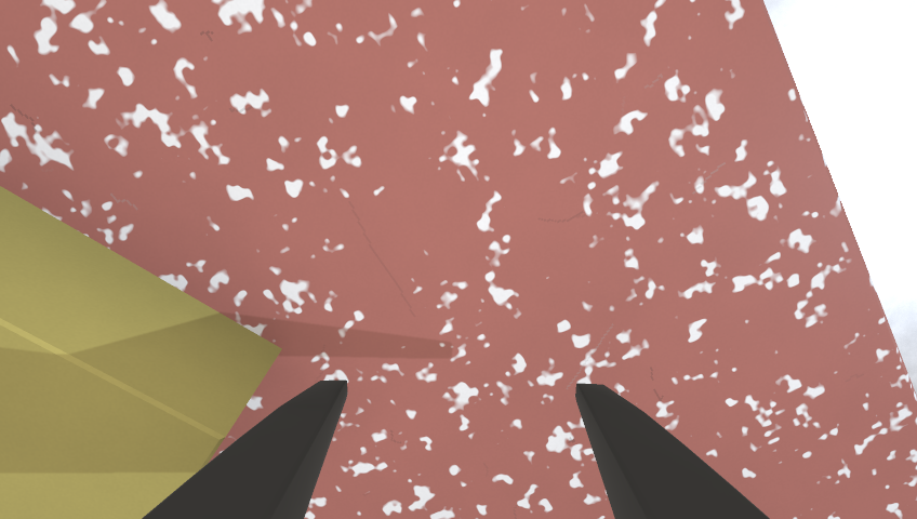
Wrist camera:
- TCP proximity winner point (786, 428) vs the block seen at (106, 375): The block seen at (106, 375).
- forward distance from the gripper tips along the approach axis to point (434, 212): 16 millimeters.
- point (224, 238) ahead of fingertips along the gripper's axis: 14 millimeters.
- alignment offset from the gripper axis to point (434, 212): 8 millimeters left / 47 millimeters up.
